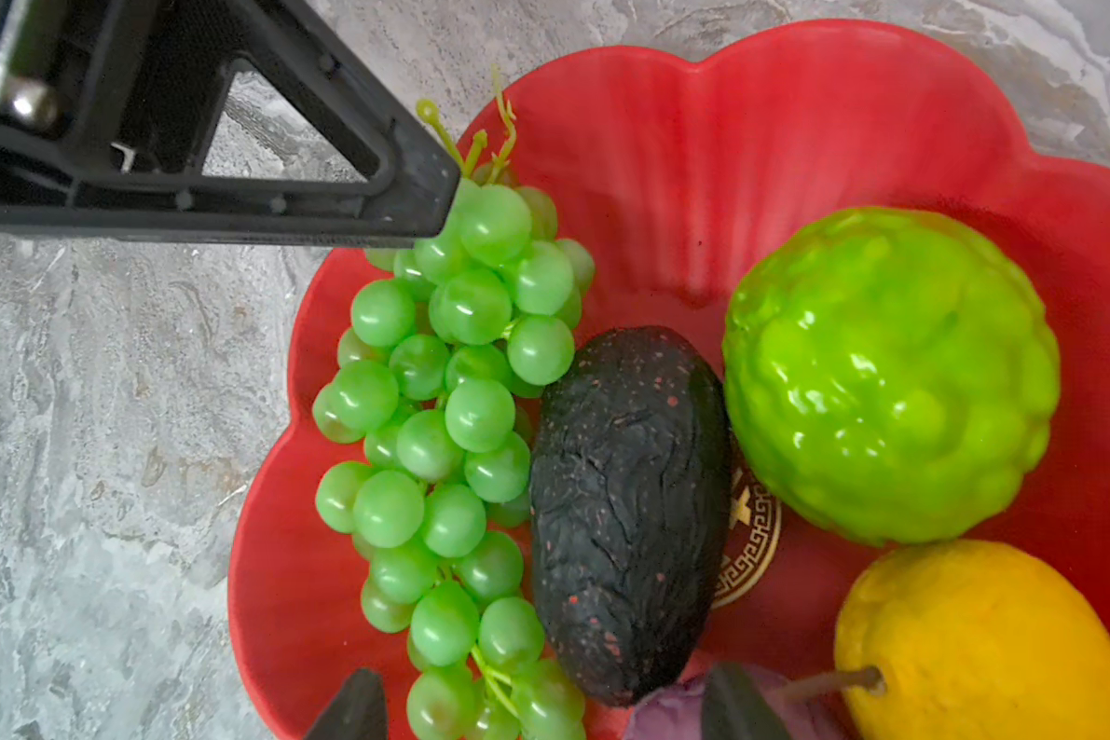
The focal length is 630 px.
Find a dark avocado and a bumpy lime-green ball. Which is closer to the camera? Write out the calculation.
Dark avocado: pixel (631, 441), depth ≈ 14.9 cm
Bumpy lime-green ball: pixel (886, 348), depth ≈ 11.8 cm
Depths: 11.8 < 14.9
Answer: bumpy lime-green ball
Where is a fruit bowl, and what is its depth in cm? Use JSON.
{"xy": [687, 161], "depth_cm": 20.1}
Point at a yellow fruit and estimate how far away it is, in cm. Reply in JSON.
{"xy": [1004, 717], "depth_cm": 10.9}
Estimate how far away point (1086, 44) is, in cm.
19.7
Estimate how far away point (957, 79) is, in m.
0.15
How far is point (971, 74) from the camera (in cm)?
15.4
